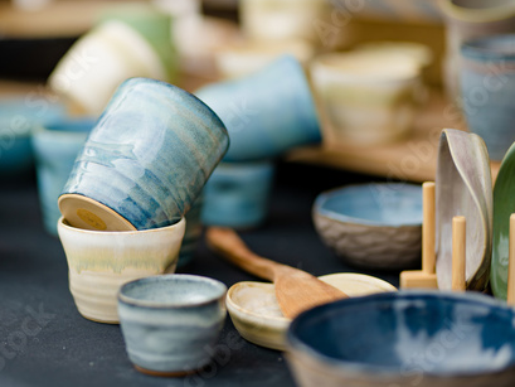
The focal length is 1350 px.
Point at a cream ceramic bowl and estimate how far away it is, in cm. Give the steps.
Pixel: (267, 309)
Endpoints: (232, 319), (388, 283)
Apparent span = sqrt((388 - 232)^2 + (319 - 283)^2) = 160 px
True span: about 10.8 cm
Depth = focal length * true span / apparent span = 1350 * 10.8 / 160 = 91.1 cm
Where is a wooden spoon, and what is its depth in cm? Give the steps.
Pixel: (282, 275)
Endpoints: (207, 233), (330, 301)
Apparent span = sqrt((330 - 207)^2 + (301 - 233)^2) = 141 px
True span: about 9.7 cm
Depth = focal length * true span / apparent span = 1350 * 9.7 / 141 = 92.9 cm
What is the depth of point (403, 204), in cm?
107.9
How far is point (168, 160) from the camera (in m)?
0.907
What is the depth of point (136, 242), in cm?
88.8
